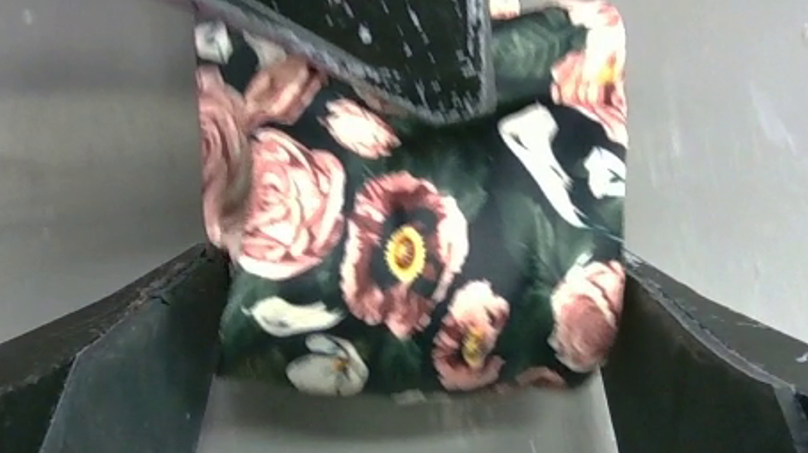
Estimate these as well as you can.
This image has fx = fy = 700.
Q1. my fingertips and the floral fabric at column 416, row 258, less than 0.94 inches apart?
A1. Nope.

